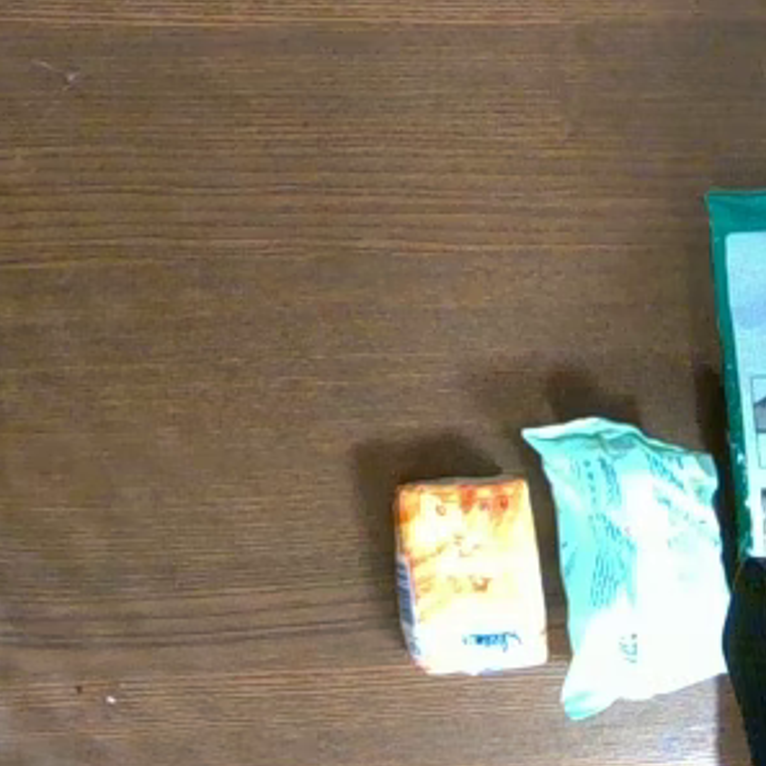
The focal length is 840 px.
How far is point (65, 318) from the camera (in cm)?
35.9
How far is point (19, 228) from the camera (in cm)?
36.1
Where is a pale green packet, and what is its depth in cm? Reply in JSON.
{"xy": [640, 548], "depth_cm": 32.0}
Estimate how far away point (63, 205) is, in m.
0.36
